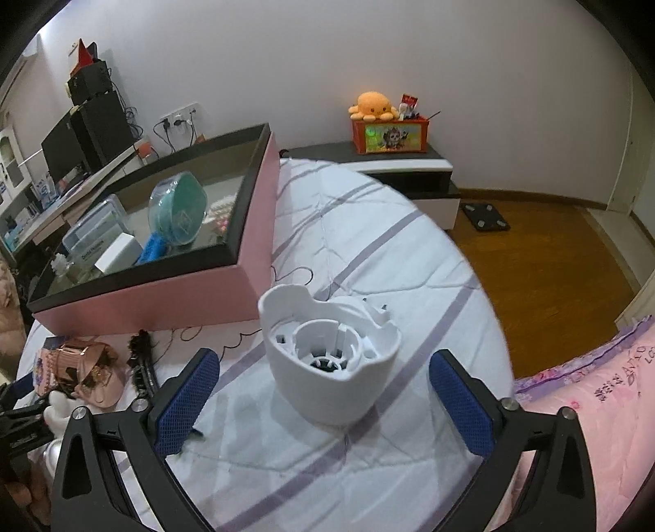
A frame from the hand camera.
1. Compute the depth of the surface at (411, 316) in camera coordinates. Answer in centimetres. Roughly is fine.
Depth: 13 cm.
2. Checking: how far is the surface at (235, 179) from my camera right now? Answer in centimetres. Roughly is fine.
28 cm.
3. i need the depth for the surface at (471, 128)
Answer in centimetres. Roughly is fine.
The surface at (471, 128) sits about 103 cm away.
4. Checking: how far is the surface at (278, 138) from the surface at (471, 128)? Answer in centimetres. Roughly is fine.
Around 106 cm, point to point.
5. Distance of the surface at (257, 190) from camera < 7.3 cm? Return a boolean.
False
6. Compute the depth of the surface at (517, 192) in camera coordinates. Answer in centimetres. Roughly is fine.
Its depth is about 130 cm.
